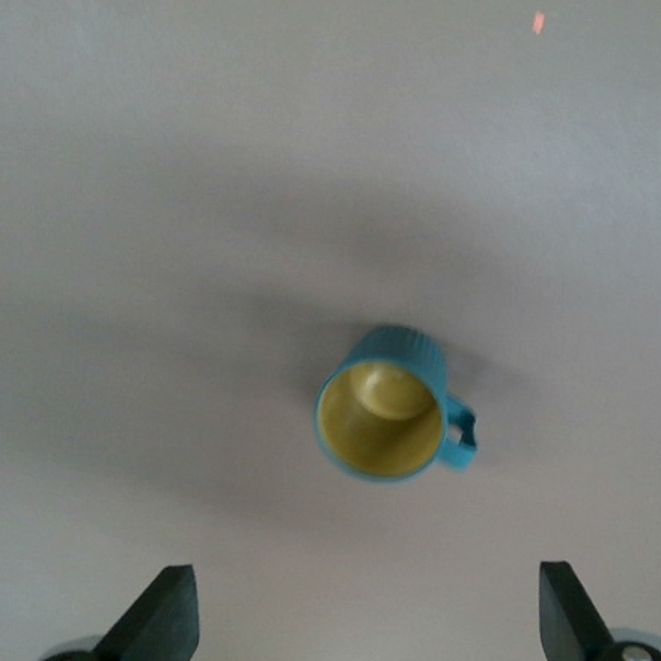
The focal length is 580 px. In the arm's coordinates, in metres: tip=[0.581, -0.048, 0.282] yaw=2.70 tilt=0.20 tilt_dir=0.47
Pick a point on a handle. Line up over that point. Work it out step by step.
Handle: pixel (458, 455)
Spot straight below the gripper: (435, 341)
Offset right in the picture ≈ 0.021 m
Offset up in the picture ≈ -0.060 m
Picture right, in the arm's axes = (cos(yaw), sin(yaw)) = (cos(2.70), sin(2.70)) = (-0.904, 0.427)
Picture up, in the arm's axes = (-sin(yaw), cos(yaw)) = (-0.427, -0.904)
Move = offset right × picture right + offset up × picture up = 0.021 × (-0.904, 0.427) + (-0.060) × (-0.427, -0.904) = (0.007, 0.063) m
Target = tip + move = (0.581, -0.048) + (0.007, 0.063) = (0.588, 0.015) m
Length of the move = √(0.007² + 0.063²) = 0.063 m
Lined up before the move (within 0.02 m)? 0.063 ≥ 0.02, so no
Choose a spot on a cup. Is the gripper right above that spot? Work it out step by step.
Cup: pixel (389, 419)
Spot straight below the gripper: (435, 341)
Offset right in the picture ≈ -0.036 m
Offset up in the picture ≈ -0.065 m
Picture right, in the arm's axes = (cos(yaw), sin(yaw)) = (cos(2.70), sin(2.70)) = (-0.904, 0.427)
Picture up, in the arm's axes = (-sin(yaw), cos(yaw)) = (-0.427, -0.904)
Move = offset right × picture right + offset up × picture up = -0.036 × (-0.904, 0.427) + (-0.065) × (-0.427, -0.904) = (0.060, 0.043) m
Target = tip + move = (0.581, -0.048) + (0.060, 0.043) = (0.641, -0.005) m
Length of the move = √(0.060² + 0.043²) = 0.074 m
Lined up (within 0.02 m)? 0.074 ≥ 0.02, so no
